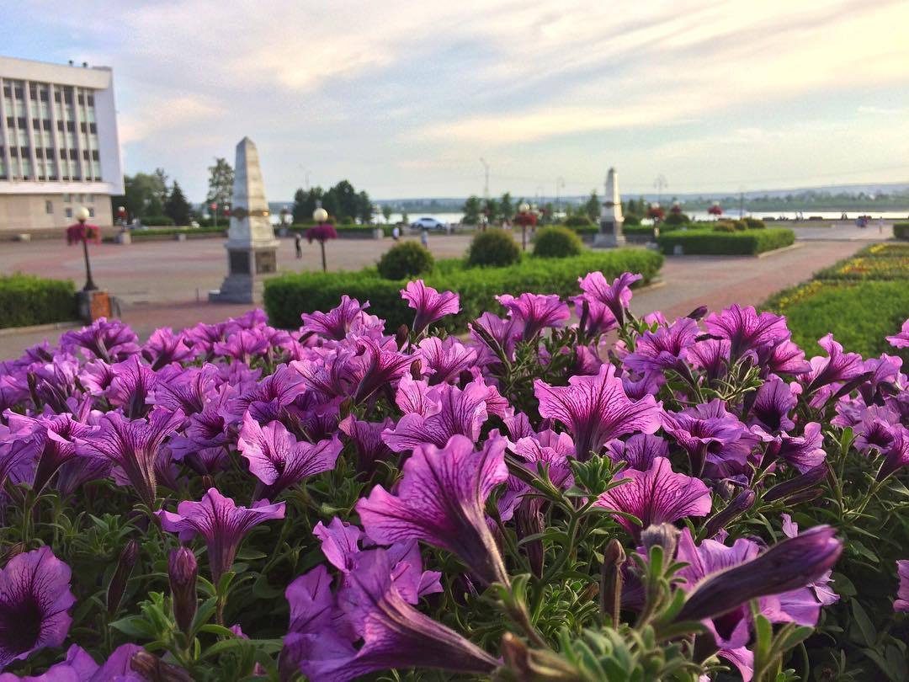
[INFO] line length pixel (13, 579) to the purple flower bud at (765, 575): 31.6 cm.
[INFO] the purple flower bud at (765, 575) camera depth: 41.9 cm.
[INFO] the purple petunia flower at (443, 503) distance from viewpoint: 42.6 cm.
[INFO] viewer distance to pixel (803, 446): 46.5 cm.
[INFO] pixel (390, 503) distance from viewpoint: 42.4 cm.
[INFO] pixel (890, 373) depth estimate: 48.9 cm.
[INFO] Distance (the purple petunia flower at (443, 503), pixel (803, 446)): 16.7 cm.
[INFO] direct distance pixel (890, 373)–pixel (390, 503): 24.7 cm.
